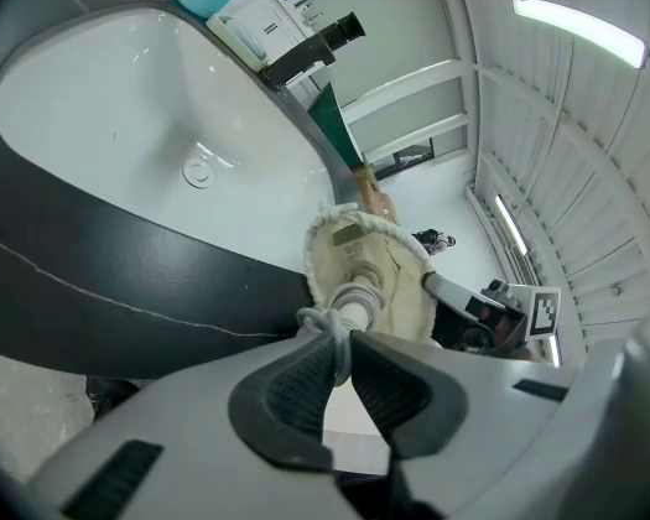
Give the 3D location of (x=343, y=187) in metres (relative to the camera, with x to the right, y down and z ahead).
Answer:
(0.043, -0.173, 0.421)

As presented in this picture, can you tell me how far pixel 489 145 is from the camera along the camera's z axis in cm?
229.4

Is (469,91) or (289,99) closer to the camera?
(289,99)

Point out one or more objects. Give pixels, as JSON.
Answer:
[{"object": "hair dryer", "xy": [360, 287]}]

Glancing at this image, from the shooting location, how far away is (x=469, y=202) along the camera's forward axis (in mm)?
3739

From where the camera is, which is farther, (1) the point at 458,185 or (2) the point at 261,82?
(1) the point at 458,185

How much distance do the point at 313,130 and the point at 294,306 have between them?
1.252ft

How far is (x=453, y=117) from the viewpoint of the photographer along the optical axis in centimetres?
220.5

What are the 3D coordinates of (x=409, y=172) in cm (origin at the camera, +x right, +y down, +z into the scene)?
(172.7, -178.6, 335.6)

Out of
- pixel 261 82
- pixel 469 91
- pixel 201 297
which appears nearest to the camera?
pixel 201 297

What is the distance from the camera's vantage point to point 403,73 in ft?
5.65

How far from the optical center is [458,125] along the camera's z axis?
89.74 inches

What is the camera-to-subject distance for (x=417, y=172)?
327.8cm

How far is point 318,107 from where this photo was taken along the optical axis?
1.77 metres

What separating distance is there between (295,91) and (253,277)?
285.3cm

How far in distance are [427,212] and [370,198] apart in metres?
2.75

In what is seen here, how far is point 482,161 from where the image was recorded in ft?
8.70

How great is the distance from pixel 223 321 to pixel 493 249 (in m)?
4.85
